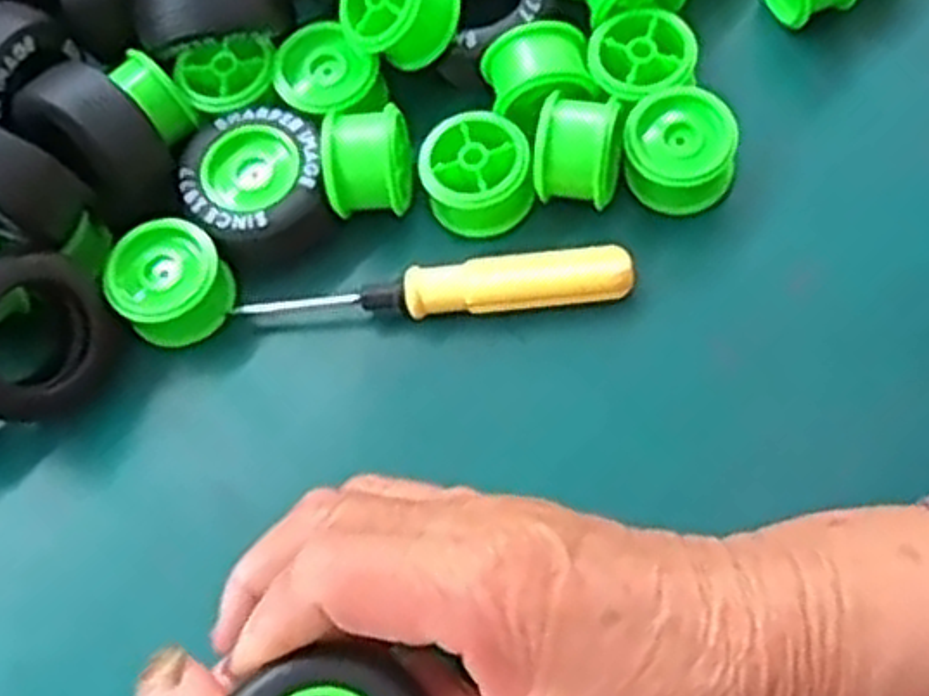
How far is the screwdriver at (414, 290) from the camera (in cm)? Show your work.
Edges: (234, 310), (637, 272)
True size across the view ≈ 12.2 cm
Size in the image = √((637 - 234)² + (310 - 272)²) = 405 px
Focal length ≈ 1150 px
Depth = focal length × true size / size in the image = 1150 × 12.2 / 405 = 34.6 cm
